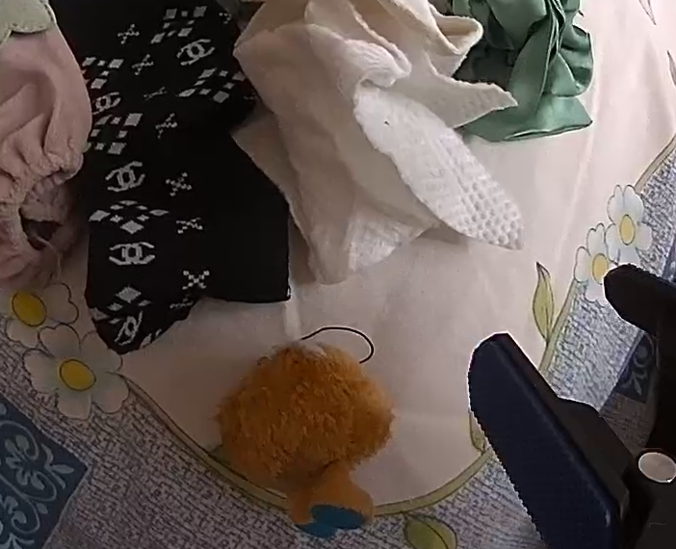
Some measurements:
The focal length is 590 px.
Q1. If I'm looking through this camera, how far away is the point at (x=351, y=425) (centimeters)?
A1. 18.5 cm

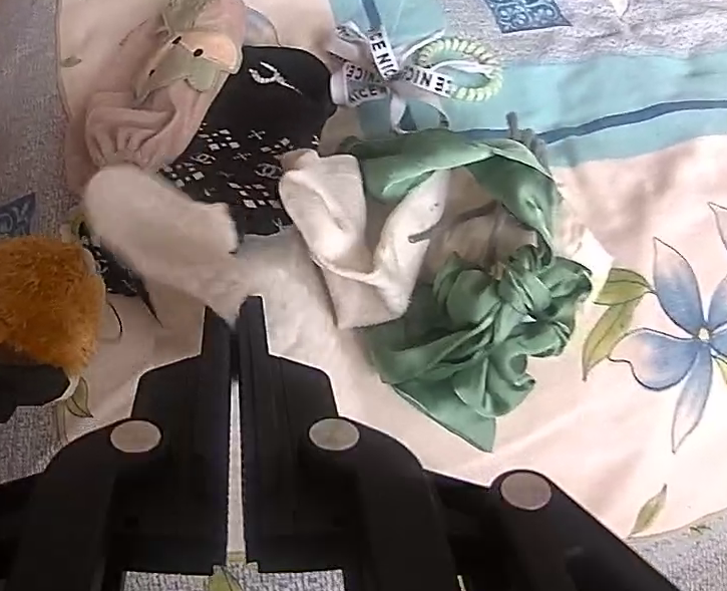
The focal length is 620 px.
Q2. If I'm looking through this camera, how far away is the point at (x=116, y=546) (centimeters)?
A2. 6.9 cm

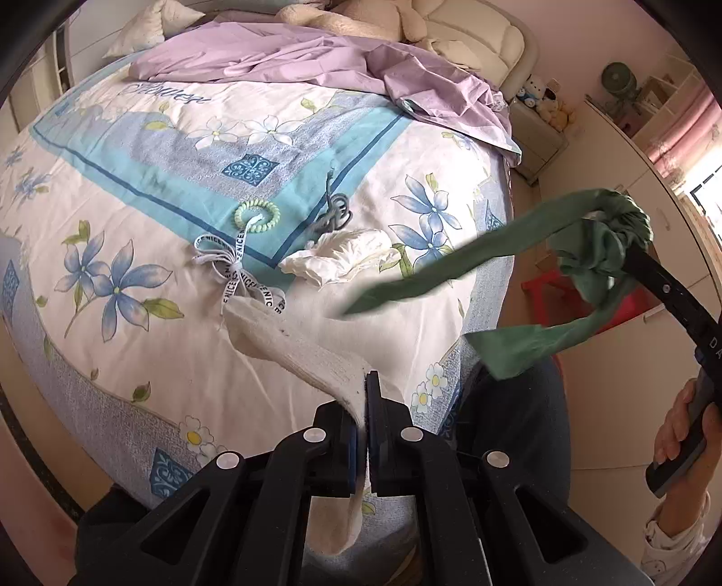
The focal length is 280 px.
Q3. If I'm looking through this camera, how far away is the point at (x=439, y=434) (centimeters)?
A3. 37.4 cm

